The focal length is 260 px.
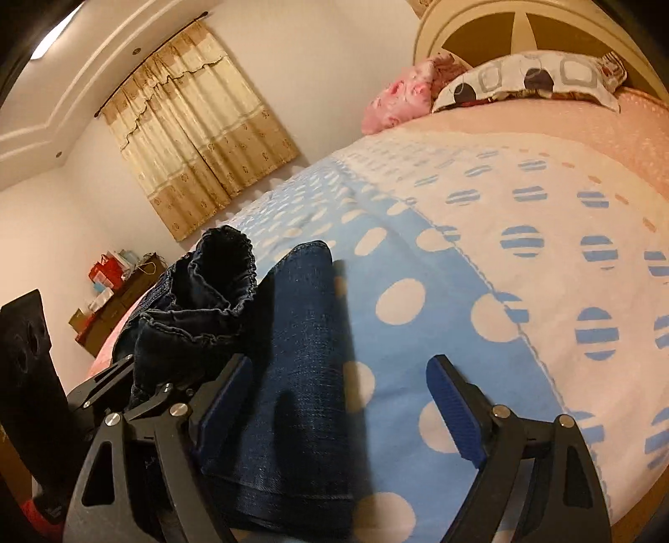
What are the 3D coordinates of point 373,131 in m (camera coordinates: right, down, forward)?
(0.185, -0.790, 1.117)

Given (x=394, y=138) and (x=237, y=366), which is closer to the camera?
(x=237, y=366)

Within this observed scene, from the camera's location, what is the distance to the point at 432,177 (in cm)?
26.3

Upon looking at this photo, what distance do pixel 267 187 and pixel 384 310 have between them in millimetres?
2387

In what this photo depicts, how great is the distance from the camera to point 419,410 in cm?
9.3

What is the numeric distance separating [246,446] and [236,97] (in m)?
2.529

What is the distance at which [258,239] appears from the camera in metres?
0.452

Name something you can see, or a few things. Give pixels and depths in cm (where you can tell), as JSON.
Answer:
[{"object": "headboard", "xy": [480, 33]}, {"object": "dotted bed", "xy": [522, 292], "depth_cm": 10.1}]

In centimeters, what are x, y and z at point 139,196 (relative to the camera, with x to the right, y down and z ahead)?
(-209.7, -97.1, 200.1)

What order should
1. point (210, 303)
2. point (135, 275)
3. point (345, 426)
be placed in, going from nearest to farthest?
point (345, 426), point (210, 303), point (135, 275)

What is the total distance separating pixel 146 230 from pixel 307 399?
9.907 feet

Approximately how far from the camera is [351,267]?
0.654ft

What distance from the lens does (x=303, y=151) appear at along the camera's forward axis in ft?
6.840

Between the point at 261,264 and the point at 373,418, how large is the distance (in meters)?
0.260

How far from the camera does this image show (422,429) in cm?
8.6

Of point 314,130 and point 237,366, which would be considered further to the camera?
point 314,130

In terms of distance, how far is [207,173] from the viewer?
2.000m

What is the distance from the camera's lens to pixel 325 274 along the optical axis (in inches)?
7.32
